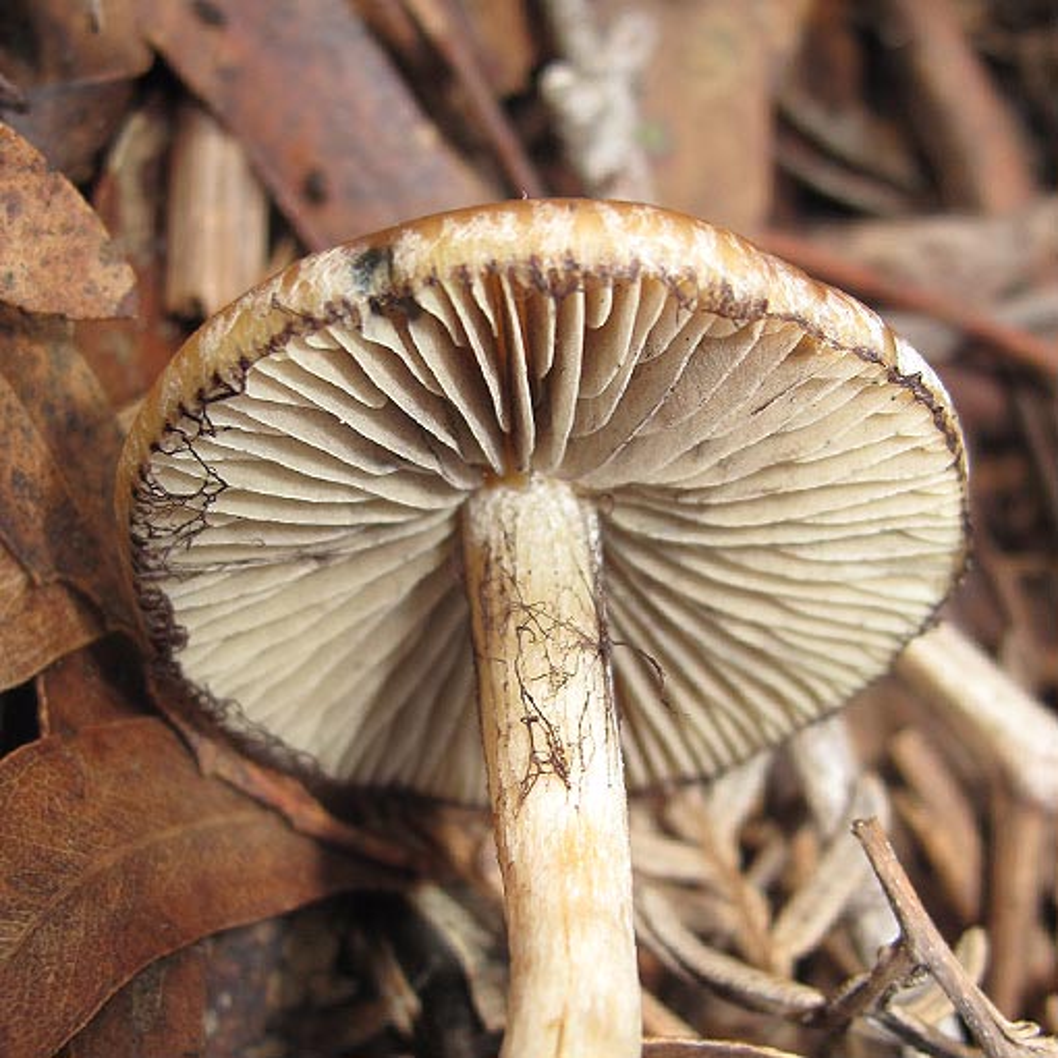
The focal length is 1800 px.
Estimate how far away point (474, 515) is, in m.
0.090
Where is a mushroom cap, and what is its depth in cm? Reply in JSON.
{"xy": [586, 395], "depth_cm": 8.2}
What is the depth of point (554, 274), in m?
0.074
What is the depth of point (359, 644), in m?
0.098
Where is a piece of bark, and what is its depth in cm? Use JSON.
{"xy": [212, 218], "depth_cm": 10.5}
